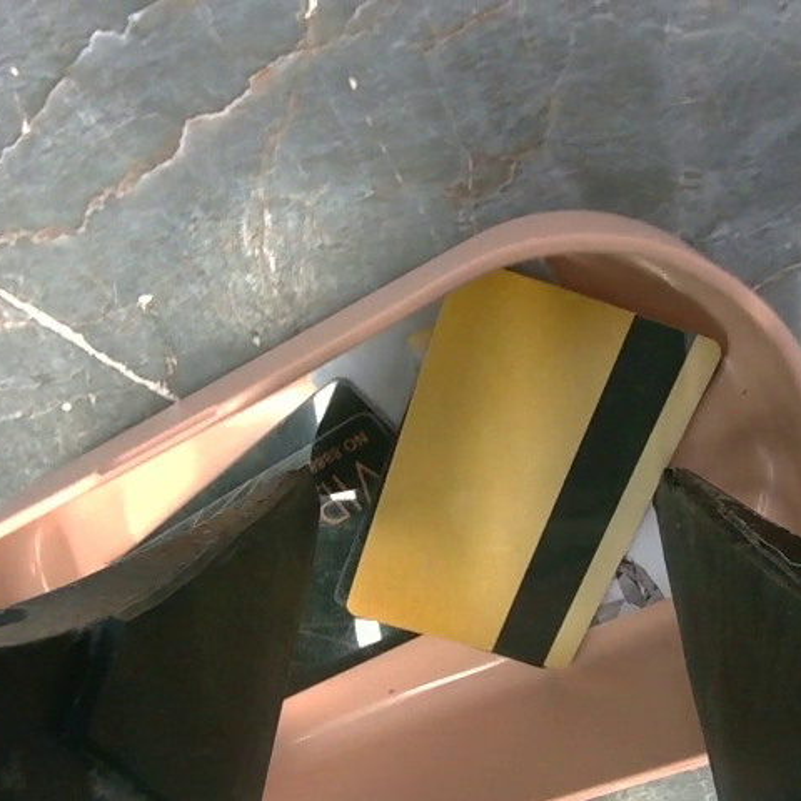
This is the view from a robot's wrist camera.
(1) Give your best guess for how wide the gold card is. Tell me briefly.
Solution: Best guess: 5.2 centimetres.
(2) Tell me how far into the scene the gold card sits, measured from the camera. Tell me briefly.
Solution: Close to 13.9 centimetres.
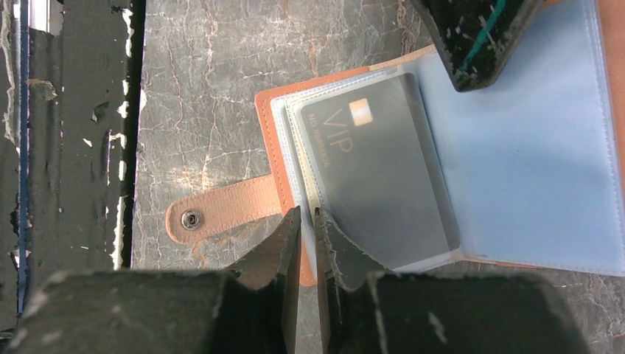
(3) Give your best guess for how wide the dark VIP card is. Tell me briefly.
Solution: Best guess: 5.6 centimetres.
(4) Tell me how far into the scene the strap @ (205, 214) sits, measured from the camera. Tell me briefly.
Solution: Close to 16.3 centimetres.
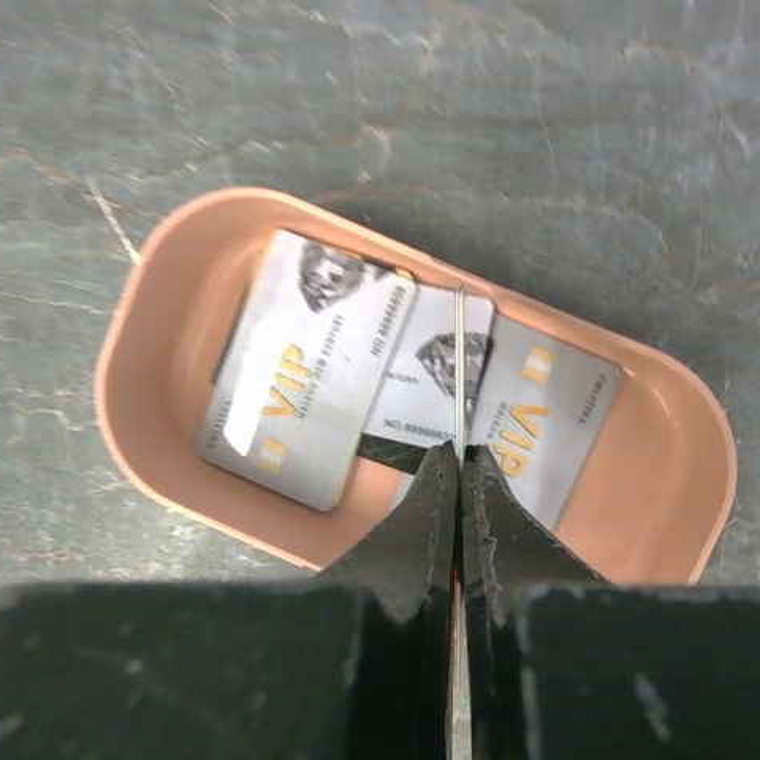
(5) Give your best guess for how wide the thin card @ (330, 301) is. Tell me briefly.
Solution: Best guess: 5.3 centimetres.
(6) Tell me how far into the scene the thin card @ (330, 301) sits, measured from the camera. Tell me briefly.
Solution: Close to 23.5 centimetres.
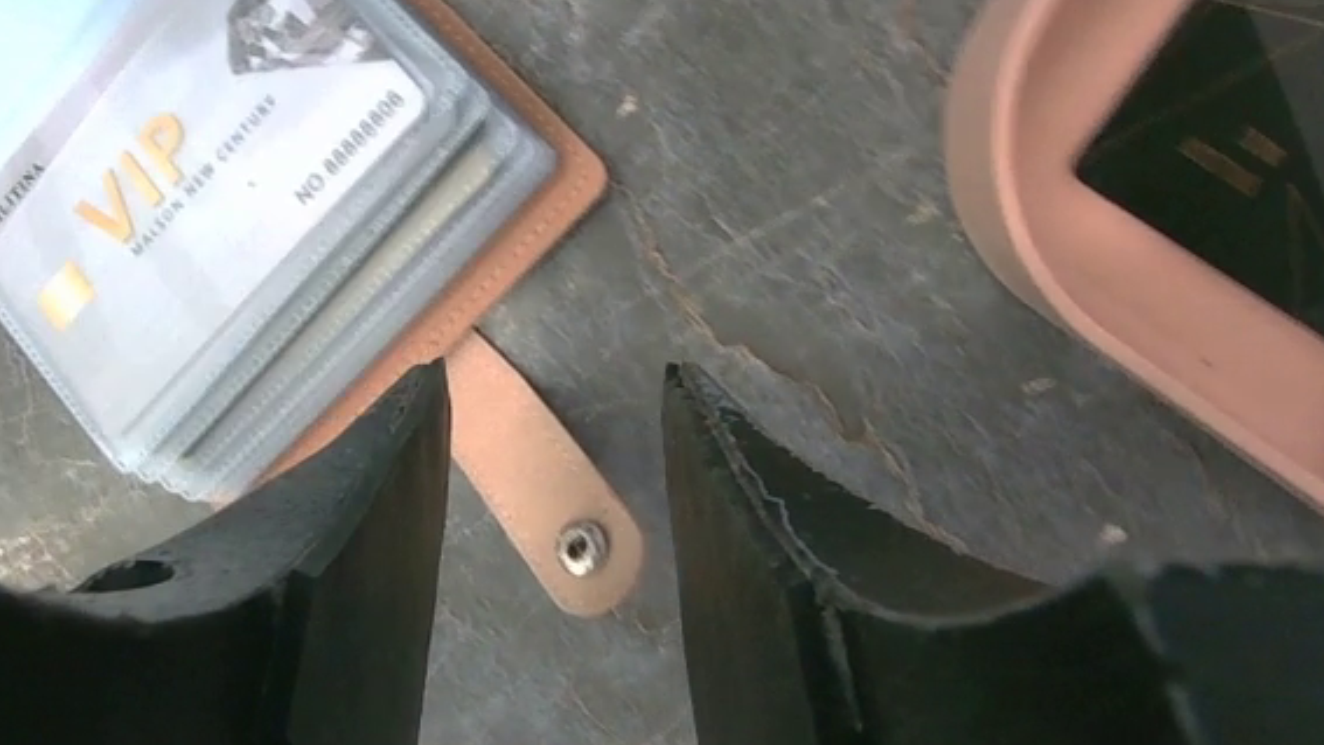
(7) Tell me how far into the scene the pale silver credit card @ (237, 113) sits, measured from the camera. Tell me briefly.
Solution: Close to 17.3 centimetres.
